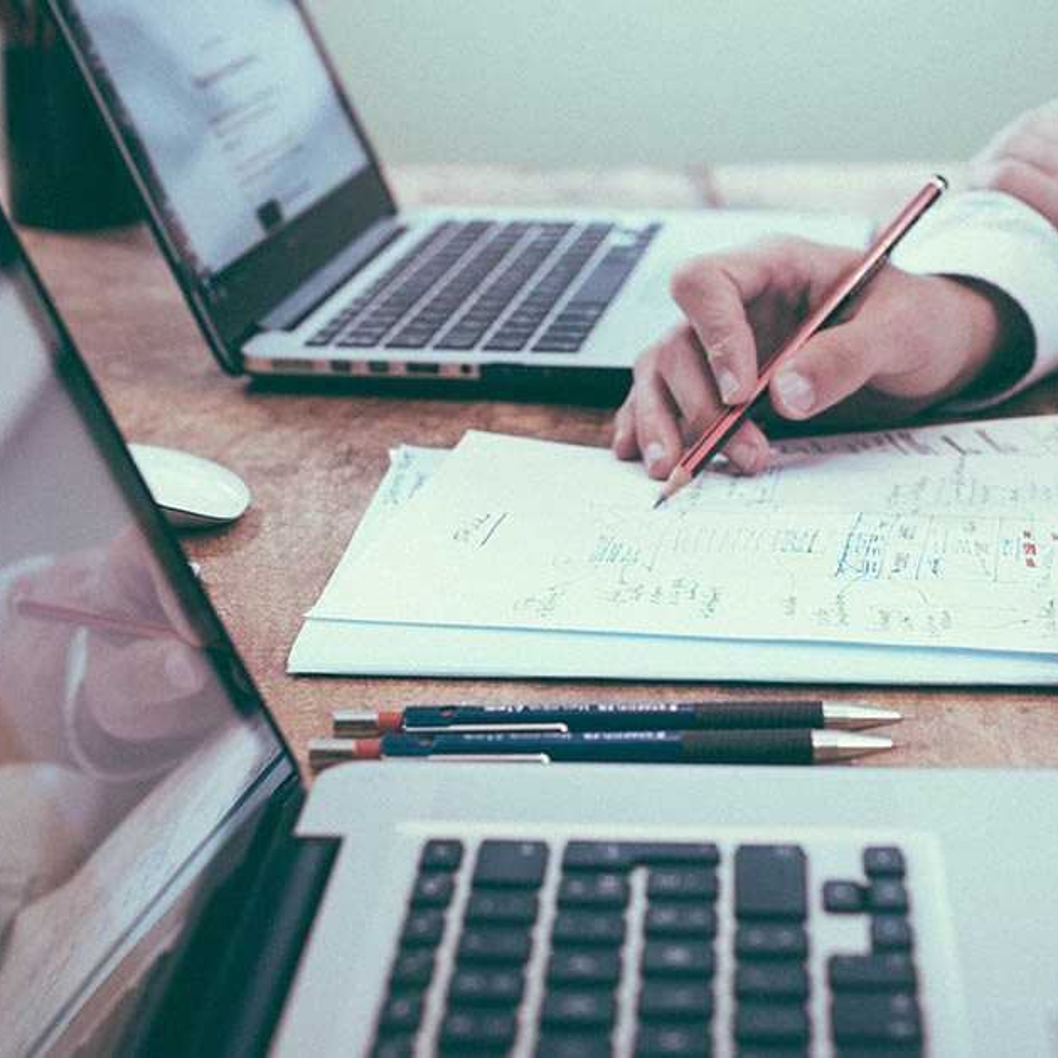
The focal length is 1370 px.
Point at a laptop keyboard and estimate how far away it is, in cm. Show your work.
Location: (494, 290)
Opposite edges: (304, 342), (659, 229)
Size in pixels = √((659 − 304)² + (342 − 229)²) = 373 px
True size ≈ 15.3 cm
Depth = focal length × true size ÷ size in pixels = 1370 × 15.3 ÷ 373 = 56.2 cm
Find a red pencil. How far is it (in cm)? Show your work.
Location: (801, 339)
Opposite edges: (656, 504), (942, 181)
Size in pixels = √((942 − 656)² + (504 − 181)²) = 431 px
True size ≈ 14.0 cm
Depth = focal length × true size ÷ size in pixels = 1370 × 14.0 ÷ 431 = 44.5 cm
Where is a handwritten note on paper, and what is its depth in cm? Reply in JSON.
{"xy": [804, 555], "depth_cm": 38.8}
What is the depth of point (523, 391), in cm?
50.8
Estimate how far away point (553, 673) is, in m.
0.351
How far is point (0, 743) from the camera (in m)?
0.253
